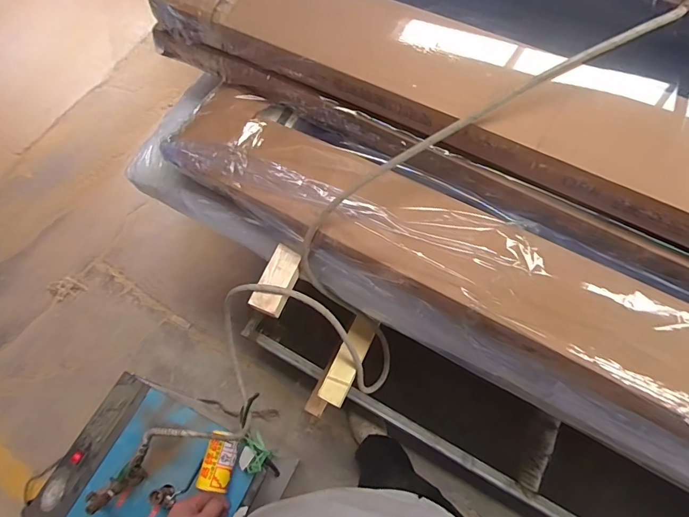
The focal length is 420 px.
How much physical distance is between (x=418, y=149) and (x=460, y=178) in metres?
0.111

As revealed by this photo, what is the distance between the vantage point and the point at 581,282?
63.3 centimetres

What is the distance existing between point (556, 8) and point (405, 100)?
619 mm

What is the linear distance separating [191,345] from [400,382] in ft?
2.739

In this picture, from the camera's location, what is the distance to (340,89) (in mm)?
754

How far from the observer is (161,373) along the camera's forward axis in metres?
1.623

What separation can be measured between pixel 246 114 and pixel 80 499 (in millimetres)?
861

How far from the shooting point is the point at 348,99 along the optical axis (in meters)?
0.758

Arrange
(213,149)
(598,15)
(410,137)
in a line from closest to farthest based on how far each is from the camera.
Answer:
(410,137), (213,149), (598,15)

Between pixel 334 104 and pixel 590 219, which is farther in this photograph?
pixel 334 104

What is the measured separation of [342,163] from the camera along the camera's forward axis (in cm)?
78.5

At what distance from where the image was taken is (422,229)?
71.1 centimetres

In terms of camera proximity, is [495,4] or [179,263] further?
[179,263]

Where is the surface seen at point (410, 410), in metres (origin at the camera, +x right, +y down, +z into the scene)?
(0.239, 0.551, 1.530)

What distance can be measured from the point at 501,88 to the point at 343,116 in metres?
0.282

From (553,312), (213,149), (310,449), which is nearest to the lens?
(553,312)

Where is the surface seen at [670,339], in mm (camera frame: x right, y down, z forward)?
(467, 116, 605)

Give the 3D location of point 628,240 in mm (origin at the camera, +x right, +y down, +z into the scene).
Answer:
(442, -28, 658)

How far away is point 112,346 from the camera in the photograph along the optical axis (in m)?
1.730

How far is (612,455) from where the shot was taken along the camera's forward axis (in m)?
1.104

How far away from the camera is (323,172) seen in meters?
0.798

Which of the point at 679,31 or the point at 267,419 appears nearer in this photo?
the point at 679,31

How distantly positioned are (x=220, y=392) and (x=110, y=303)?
637 millimetres
